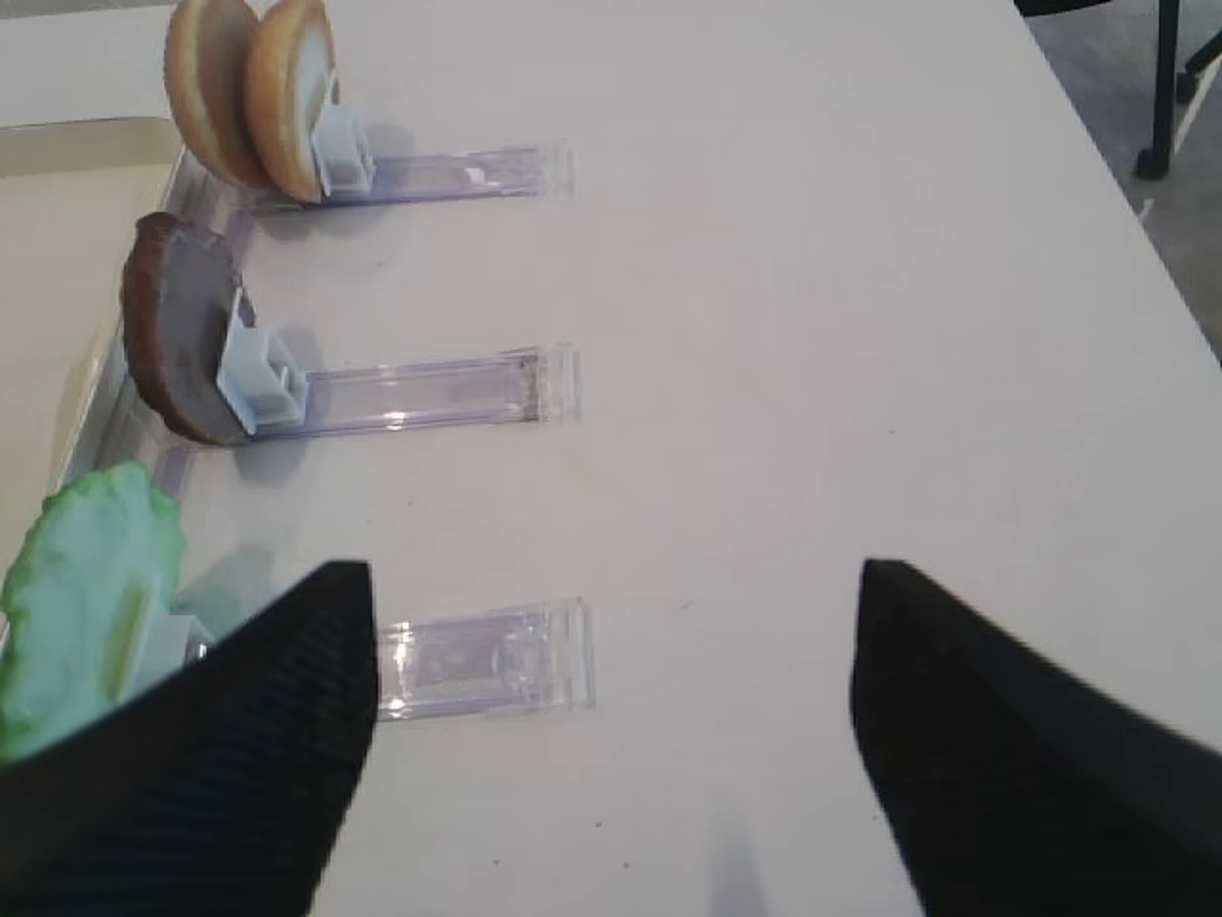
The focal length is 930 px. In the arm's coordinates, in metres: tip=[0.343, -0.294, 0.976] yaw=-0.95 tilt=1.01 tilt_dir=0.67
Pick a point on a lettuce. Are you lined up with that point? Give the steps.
Lettuce: at (86, 595)
Spot straight below the gripper: (658, 905)
Error right in the picture ≈ -0.163 m
Error up in the picture ≈ 0.073 m
Picture right, in the arm's axes = (cos(yaw), sin(yaw)) = (cos(-0.95), sin(-0.95)) = (0.582, -0.813)
Picture up, in the arm's axes = (-sin(yaw), cos(yaw)) = (0.813, 0.582)
Move = error right × picture right + error up × picture up = -0.163 × (0.582, -0.813) + 0.073 × (0.813, 0.582) = (-0.036, 0.175) m
New position = tip + move = (0.343, -0.294) + (-0.036, 0.175) = (0.307, -0.119) m
Length of the move = √((-0.036)² + 0.175²) = 0.179 m
Lined up (within 0.02 m)? 0.179 ≥ 0.02, so no
